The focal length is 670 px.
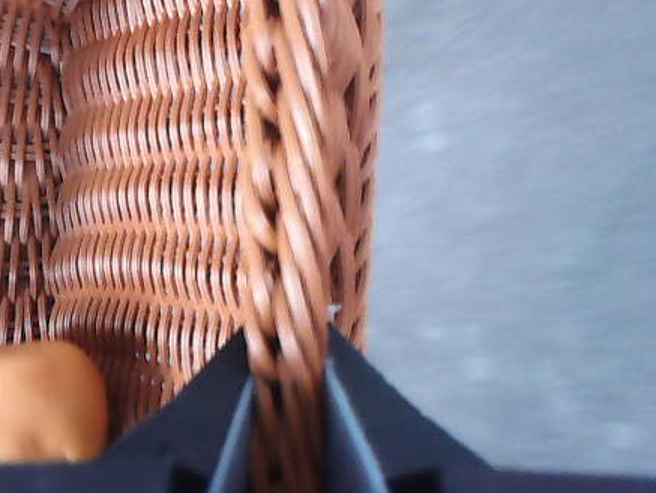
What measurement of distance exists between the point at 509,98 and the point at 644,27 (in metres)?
0.067

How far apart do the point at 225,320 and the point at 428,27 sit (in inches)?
8.81

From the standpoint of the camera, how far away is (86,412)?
0.184 metres

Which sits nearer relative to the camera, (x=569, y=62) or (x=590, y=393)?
(x=590, y=393)

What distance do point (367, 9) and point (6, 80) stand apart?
153 mm

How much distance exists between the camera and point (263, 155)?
10.6 centimetres

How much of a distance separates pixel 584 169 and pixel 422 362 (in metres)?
0.116

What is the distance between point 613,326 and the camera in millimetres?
300

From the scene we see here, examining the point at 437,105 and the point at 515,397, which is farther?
the point at 437,105

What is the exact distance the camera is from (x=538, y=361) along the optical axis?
0.306 m

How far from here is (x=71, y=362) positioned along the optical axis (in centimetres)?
19.3

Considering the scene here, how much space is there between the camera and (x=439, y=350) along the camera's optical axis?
0.319 metres

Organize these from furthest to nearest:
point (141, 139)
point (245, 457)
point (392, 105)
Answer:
point (392, 105) > point (141, 139) > point (245, 457)

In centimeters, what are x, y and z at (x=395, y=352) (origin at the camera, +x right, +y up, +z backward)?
(3.2, -5.0, -32.3)

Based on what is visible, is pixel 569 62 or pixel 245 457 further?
pixel 569 62

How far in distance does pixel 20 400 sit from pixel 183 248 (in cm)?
5.8

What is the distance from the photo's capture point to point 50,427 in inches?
6.87

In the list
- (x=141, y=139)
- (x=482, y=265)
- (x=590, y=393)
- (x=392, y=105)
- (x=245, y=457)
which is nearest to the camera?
(x=245, y=457)

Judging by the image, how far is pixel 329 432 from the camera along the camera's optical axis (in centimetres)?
11.2

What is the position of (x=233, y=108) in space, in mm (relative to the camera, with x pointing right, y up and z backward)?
(-27, 40, -193)

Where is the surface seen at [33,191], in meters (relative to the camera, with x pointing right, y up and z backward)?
(-0.104, 0.019, -0.235)

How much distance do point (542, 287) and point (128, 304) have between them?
190mm

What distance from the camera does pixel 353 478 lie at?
97mm
